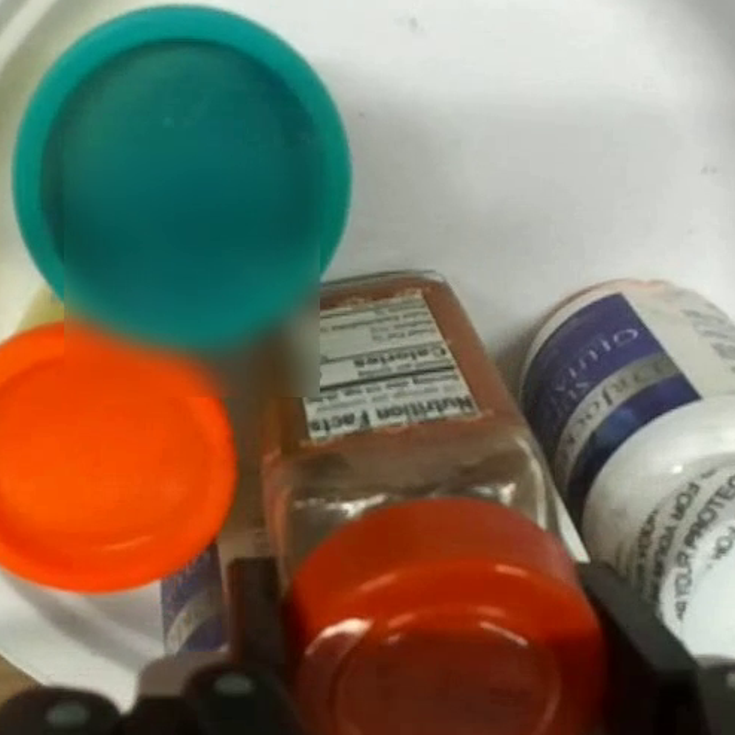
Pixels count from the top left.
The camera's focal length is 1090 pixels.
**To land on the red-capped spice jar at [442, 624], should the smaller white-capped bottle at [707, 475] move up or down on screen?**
down

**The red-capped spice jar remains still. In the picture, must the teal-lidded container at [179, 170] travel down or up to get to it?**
down

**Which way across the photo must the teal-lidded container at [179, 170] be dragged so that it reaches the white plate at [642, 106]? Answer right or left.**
right

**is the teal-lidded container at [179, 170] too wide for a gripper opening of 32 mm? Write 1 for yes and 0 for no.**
1

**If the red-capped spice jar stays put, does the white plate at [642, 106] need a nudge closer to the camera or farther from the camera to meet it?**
closer

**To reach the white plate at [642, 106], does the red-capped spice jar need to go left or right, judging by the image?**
right

